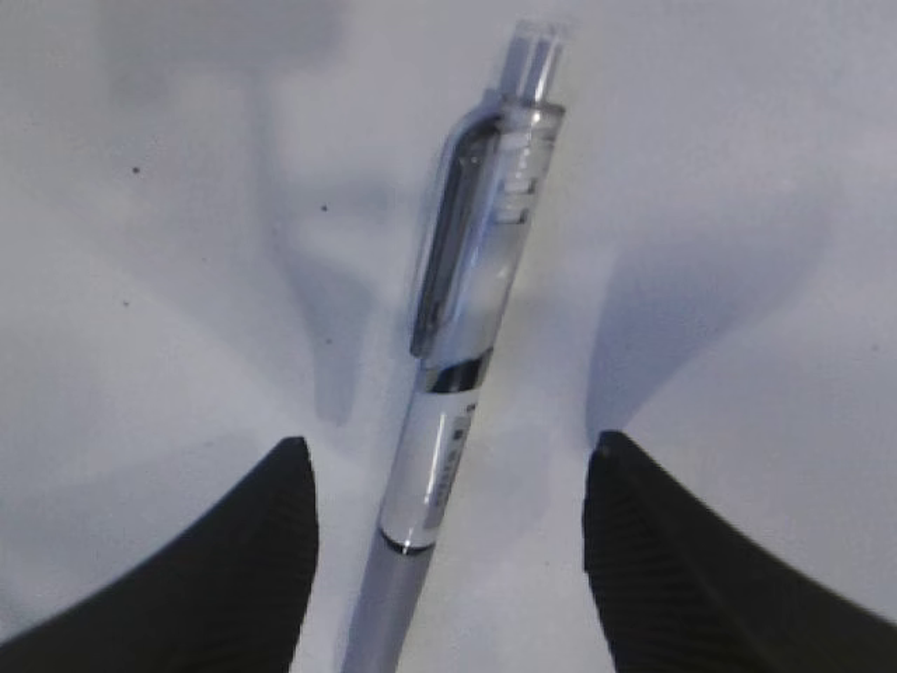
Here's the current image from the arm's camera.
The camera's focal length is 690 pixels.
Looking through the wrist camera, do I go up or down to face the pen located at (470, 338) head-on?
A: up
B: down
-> A: up
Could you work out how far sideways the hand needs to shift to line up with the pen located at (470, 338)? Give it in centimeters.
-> Right: 0.5 cm
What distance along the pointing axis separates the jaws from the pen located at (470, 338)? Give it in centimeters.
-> 0.6 cm
